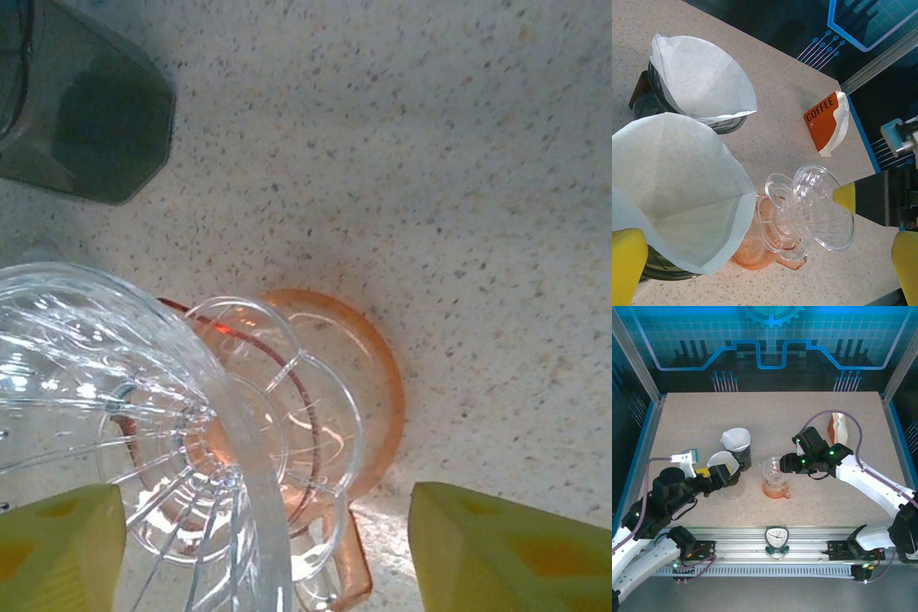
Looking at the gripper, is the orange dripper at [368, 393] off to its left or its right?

right

